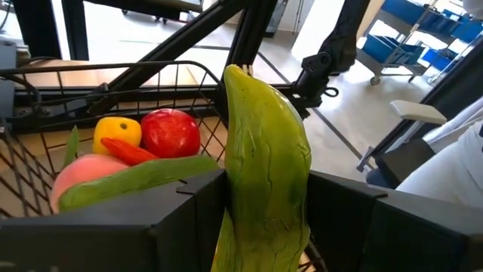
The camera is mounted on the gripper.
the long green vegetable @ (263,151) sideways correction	0.1 inches left
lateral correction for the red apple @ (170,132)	Left
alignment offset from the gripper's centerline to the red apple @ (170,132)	3.8 inches left, then 1.4 inches down
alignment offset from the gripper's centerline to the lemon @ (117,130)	5.7 inches left, then 1.0 inches down
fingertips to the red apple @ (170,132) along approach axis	6.9 inches
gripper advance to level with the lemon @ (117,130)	5.9 inches
